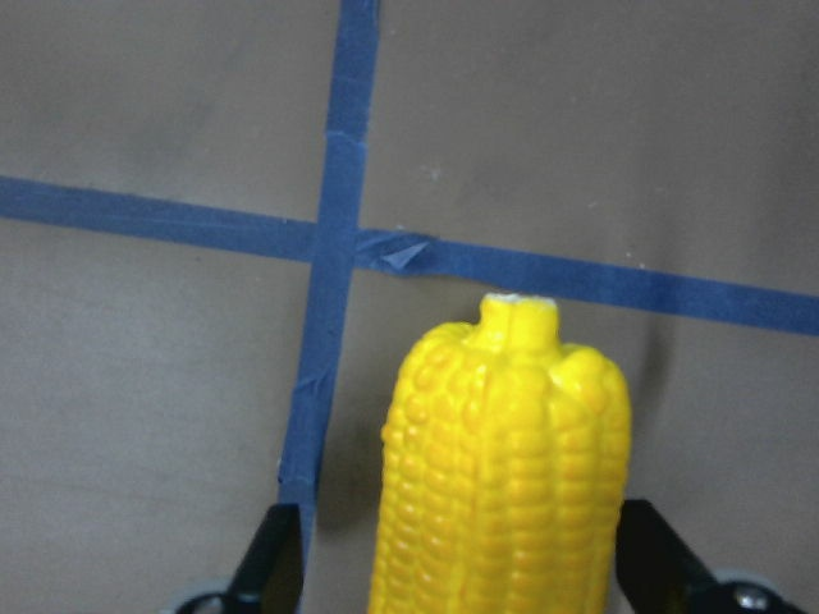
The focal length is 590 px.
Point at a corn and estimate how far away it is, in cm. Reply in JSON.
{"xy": [507, 438], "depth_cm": 10.6}
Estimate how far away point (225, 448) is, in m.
0.152
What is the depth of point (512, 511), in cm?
10.6
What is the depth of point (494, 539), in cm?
10.7
